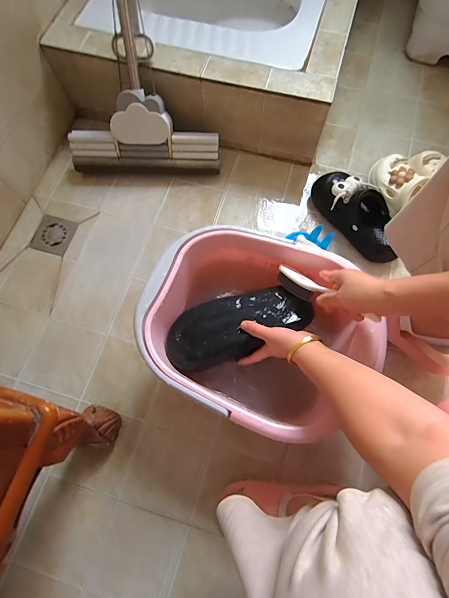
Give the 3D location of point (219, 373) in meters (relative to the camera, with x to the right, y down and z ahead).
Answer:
(-0.009, 0.133, 0.572)

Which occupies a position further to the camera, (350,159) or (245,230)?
(350,159)

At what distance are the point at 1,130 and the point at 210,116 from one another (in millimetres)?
485

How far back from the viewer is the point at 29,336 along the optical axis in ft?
2.369

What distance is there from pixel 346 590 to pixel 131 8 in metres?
0.960

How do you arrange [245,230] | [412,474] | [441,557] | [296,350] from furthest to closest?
1. [245,230]
2. [296,350]
3. [412,474]
4. [441,557]

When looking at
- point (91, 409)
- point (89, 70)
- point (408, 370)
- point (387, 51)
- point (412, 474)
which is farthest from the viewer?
point (387, 51)

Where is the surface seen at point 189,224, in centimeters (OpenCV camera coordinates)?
(-9.1, -19.0, 82.9)

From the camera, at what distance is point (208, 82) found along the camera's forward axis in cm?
74.0

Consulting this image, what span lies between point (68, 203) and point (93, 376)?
0.464m

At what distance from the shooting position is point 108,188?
86.2 cm

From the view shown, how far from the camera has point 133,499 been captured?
2.036 ft

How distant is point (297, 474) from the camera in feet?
2.074

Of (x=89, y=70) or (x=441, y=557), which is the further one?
(x=89, y=70)

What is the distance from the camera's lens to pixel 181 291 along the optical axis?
2.071 ft

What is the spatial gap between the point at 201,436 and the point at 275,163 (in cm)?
71.3

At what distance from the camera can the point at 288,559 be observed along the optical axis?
26.2 cm

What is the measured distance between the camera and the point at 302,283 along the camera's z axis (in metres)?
0.539

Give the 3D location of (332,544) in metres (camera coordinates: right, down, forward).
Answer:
(0.079, 0.180, 0.230)

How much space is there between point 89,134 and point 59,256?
31.0 cm

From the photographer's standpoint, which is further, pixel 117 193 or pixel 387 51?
pixel 387 51

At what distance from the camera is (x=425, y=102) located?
3.024ft

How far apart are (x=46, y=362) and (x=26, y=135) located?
0.559 meters
